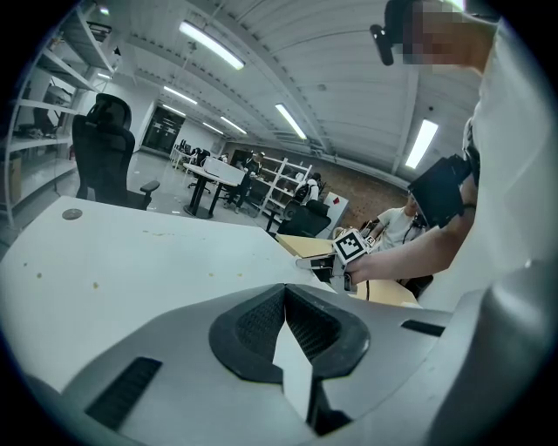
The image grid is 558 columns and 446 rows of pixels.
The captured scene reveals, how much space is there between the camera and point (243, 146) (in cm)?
533.2

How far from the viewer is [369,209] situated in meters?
3.069

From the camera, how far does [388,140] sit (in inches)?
76.16

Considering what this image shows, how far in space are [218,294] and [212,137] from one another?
6714 mm

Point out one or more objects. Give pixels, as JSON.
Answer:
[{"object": "white table", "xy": [130, 261]}]

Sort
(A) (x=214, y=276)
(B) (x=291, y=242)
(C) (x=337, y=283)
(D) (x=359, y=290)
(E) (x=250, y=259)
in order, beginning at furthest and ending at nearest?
(B) (x=291, y=242) → (D) (x=359, y=290) → (E) (x=250, y=259) → (C) (x=337, y=283) → (A) (x=214, y=276)

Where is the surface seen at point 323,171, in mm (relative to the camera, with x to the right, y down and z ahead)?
(1272, -1546, 3840)

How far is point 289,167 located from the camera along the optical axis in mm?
4101

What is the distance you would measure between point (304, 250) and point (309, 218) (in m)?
1.016

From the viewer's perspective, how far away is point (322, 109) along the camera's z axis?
2157 millimetres

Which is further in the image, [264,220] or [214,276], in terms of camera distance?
[264,220]

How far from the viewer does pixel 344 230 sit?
1.093m

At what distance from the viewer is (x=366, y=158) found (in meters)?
3.043

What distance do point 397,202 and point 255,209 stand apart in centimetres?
414.7

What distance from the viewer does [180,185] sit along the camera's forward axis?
2.989 metres

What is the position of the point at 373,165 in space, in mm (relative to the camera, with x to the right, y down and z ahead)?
(2570, -1571, 3095)

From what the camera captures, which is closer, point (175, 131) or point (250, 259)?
point (250, 259)

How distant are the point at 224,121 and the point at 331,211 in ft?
17.578
